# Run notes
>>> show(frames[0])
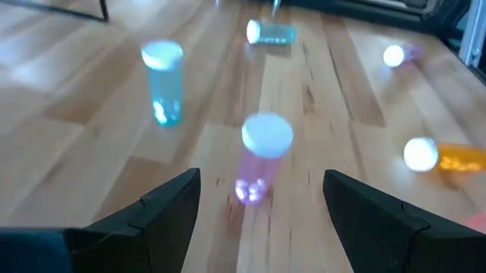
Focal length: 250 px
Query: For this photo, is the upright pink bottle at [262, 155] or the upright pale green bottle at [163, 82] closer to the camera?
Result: the upright pink bottle
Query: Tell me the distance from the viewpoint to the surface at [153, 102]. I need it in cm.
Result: 19.4 centimetres
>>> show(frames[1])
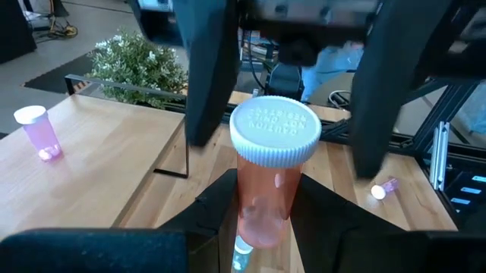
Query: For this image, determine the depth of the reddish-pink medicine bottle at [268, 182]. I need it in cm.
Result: 7.8 centimetres
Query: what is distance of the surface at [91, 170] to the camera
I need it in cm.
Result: 28.6 centimetres
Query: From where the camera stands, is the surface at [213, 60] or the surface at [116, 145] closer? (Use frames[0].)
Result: the surface at [116, 145]
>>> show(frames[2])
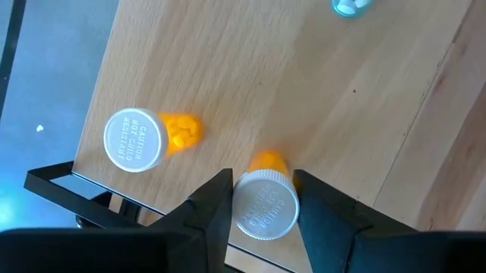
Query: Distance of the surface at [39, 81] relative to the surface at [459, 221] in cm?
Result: 167.5 centimetres
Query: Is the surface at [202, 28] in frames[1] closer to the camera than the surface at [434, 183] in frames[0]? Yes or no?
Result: yes
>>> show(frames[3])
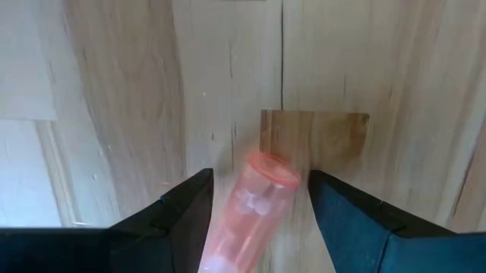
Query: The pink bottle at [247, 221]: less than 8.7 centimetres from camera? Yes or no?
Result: no
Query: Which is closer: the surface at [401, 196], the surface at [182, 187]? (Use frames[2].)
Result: the surface at [182, 187]
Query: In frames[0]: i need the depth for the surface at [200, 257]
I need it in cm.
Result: 14.1 centimetres
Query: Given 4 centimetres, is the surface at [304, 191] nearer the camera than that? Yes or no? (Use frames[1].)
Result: no
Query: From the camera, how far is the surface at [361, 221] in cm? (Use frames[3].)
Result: 6.9 centimetres
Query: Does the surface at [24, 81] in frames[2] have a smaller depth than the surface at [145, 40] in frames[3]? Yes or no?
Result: no
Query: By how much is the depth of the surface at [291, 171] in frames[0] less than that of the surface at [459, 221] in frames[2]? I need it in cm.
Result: 8.9 centimetres
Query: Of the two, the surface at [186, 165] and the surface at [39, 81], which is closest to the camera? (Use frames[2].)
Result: the surface at [186, 165]
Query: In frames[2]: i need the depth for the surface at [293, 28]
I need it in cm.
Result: 14.5 centimetres
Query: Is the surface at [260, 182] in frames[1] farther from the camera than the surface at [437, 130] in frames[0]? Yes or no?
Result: no
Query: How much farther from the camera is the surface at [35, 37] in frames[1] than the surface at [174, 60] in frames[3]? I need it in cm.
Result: 299.3 centimetres
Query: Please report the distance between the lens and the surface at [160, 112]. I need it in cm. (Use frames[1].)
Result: 39.6 centimetres
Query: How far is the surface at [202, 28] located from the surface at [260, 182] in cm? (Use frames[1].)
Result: 5.7 centimetres
